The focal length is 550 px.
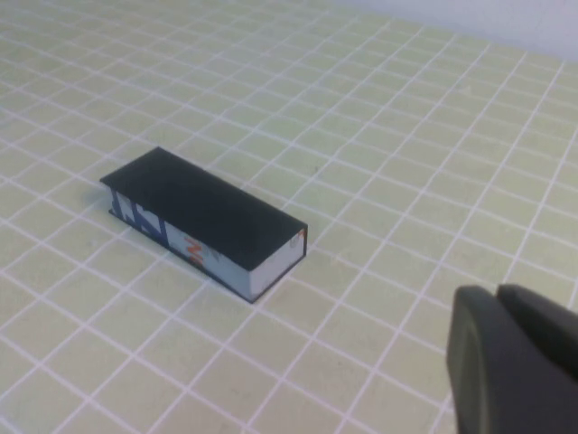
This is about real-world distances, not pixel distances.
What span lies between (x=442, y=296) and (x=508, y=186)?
0.520 ft

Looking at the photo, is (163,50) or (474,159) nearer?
(474,159)

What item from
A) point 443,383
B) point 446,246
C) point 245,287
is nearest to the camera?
point 443,383

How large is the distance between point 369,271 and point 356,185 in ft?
0.36

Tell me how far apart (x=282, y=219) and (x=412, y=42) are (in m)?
0.43

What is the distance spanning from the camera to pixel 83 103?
24.49 inches

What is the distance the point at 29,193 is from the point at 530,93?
1.799ft

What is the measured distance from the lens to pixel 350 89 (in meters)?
0.65

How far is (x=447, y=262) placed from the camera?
1.448ft

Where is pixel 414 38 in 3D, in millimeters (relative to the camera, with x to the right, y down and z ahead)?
(172, -258, 748)

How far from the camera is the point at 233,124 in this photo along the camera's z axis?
23.27 inches

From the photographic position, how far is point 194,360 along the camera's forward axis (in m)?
0.37

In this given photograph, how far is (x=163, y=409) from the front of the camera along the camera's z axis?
0.35 metres

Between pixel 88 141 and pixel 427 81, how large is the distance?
39.4 cm

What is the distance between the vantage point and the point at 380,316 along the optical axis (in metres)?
0.40

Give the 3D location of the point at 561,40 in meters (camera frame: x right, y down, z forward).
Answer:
(0.345, -0.237, 0.695)

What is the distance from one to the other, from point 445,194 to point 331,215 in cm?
11.0

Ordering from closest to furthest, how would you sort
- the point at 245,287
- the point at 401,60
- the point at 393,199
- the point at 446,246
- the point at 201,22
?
the point at 245,287 → the point at 446,246 → the point at 393,199 → the point at 401,60 → the point at 201,22

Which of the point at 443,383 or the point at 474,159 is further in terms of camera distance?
the point at 474,159

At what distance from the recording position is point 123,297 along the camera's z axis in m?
0.41

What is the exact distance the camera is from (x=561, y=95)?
2.088 feet

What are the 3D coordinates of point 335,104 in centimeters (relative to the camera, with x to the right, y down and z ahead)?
(5.5, -14.1, 62.2)

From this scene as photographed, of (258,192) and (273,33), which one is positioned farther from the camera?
(273,33)
